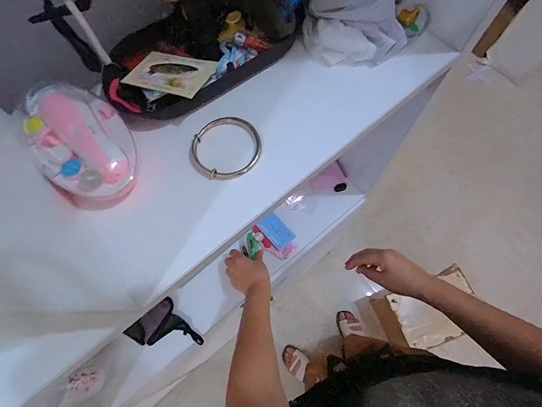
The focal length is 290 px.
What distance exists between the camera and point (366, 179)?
695 mm

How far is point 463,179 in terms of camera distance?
1.47 metres

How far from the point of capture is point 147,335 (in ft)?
1.96

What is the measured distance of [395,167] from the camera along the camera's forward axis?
143.7cm

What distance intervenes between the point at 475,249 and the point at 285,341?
111.3 cm

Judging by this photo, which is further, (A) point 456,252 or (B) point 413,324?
(A) point 456,252

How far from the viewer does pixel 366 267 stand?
528mm

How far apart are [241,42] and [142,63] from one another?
106 mm

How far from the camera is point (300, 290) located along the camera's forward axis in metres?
1.40

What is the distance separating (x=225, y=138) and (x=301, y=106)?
9.9 cm

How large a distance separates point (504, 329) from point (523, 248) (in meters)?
1.34

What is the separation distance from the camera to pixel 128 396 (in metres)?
0.66

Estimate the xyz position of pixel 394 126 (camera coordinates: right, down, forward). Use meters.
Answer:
(0.263, -0.165, 0.620)

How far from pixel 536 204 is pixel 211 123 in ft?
5.16

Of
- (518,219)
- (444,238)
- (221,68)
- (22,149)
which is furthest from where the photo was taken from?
(444,238)

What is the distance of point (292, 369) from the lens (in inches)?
49.86

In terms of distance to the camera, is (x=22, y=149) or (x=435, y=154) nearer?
(x=22, y=149)

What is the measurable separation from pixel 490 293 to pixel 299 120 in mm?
1795

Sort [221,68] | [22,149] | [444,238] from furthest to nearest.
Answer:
[444,238] → [221,68] → [22,149]

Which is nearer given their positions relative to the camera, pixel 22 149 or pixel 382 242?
pixel 22 149

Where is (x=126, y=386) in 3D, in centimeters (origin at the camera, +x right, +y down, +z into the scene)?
(-33.2, 41.9, 66.6)

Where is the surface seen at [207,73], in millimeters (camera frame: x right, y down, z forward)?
(-62, -127, 282)

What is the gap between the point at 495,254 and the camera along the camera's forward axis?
1.48 meters
